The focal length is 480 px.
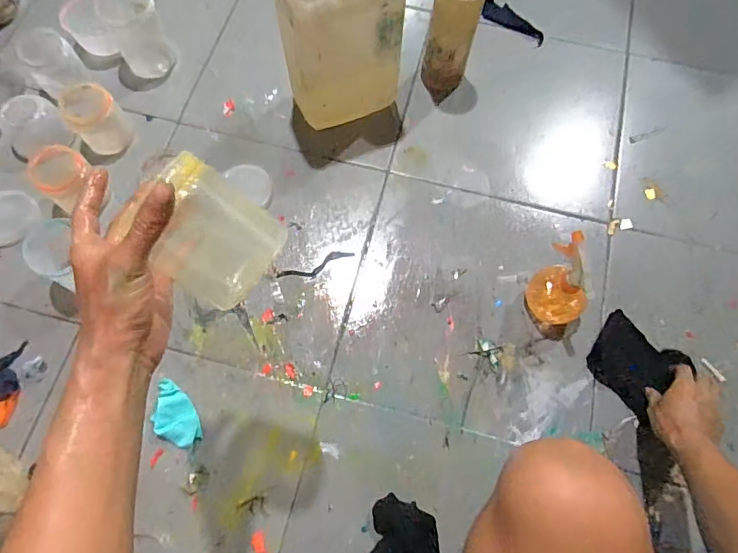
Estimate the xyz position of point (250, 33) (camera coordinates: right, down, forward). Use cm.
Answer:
(-23.6, -48.3, 96.1)

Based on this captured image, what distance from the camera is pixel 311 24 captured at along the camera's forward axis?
67.6 cm

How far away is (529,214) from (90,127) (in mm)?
786

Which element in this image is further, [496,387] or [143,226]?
[496,387]

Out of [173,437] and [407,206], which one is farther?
[407,206]

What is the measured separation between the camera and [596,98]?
927mm

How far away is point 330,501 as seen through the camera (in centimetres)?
68.5

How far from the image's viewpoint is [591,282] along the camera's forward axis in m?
0.78

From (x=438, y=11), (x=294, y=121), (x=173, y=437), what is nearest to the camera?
(x=173, y=437)

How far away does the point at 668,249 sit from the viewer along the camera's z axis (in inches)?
32.50

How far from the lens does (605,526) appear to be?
1.064 feet

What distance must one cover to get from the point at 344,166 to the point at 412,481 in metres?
0.54

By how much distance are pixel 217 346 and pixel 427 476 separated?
14.69 inches

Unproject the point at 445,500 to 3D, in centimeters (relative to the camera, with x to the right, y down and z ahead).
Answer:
(10.9, 31.8, 68.0)

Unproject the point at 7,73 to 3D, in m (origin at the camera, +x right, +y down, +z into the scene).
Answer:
(-0.659, -0.369, 0.882)

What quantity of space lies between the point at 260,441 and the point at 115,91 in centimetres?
73.0

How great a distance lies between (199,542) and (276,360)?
267mm

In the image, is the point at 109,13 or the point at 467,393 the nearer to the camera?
the point at 467,393

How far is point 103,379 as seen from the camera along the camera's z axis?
1.029 ft

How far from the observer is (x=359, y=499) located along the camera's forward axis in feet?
2.25

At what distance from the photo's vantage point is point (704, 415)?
0.59m

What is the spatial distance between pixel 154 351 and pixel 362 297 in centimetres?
45.8

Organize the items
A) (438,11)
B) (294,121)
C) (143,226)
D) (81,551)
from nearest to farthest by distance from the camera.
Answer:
(81,551)
(143,226)
(438,11)
(294,121)
